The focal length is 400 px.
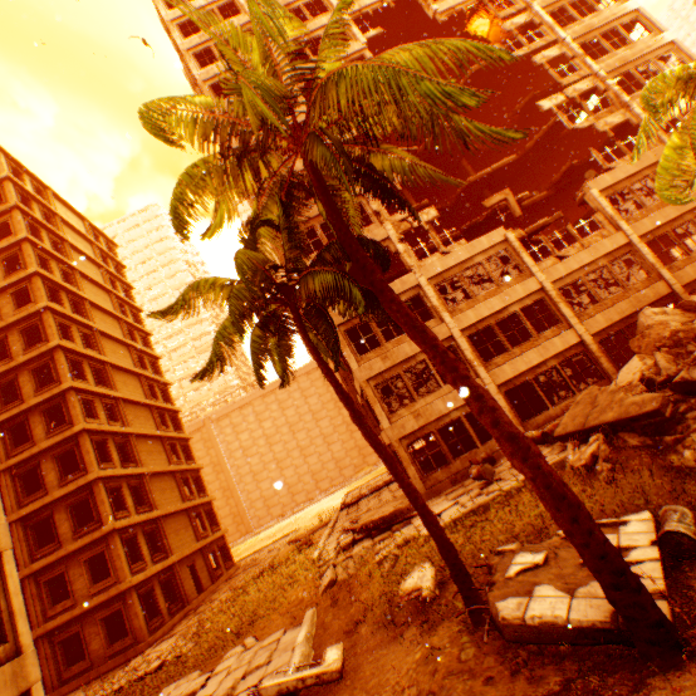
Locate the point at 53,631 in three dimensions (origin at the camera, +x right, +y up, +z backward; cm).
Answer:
(-1586, -1519, -2159)

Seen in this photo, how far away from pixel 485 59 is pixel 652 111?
5460 mm

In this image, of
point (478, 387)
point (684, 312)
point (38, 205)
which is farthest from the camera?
point (38, 205)

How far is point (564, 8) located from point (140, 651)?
43504 mm

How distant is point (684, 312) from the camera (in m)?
17.7

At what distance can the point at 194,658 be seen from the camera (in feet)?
50.7

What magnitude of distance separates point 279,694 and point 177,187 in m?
10.9

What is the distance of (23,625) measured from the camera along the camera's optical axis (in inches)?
369

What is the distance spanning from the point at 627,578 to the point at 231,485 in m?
62.2

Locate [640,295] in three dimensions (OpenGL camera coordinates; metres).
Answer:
(13.64, 2.47, -19.30)

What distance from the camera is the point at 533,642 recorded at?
5775 mm

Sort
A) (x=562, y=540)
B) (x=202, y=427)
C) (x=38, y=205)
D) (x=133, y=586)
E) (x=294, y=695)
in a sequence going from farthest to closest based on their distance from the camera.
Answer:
1. (x=202, y=427)
2. (x=38, y=205)
3. (x=133, y=586)
4. (x=294, y=695)
5. (x=562, y=540)

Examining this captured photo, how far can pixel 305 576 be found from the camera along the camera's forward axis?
15.5 m

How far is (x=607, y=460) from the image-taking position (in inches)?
413

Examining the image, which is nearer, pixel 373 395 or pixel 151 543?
pixel 373 395

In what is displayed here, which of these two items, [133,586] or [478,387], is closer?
[478,387]

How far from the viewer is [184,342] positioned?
76.8 m

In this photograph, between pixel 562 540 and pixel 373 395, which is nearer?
pixel 562 540

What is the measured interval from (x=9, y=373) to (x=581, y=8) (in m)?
42.4

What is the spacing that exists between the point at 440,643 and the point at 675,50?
105 feet

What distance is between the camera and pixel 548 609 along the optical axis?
229 inches

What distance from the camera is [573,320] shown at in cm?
1904

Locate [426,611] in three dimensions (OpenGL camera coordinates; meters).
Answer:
(1.78, -6.03, -9.56)
